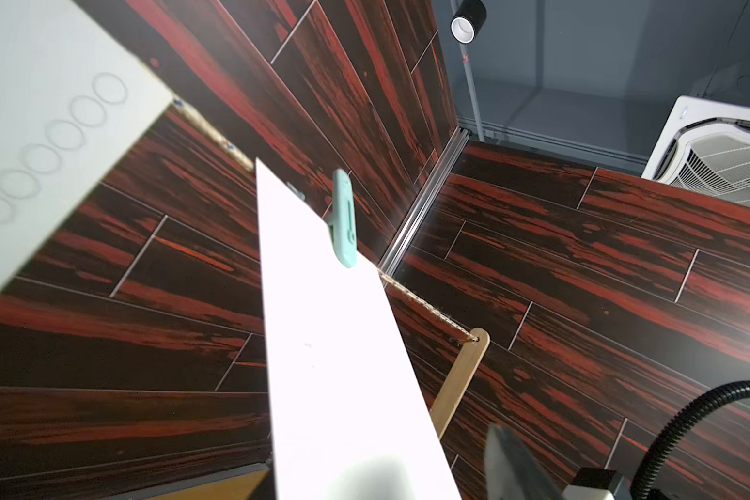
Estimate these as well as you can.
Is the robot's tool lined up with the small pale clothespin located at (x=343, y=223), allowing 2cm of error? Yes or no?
No
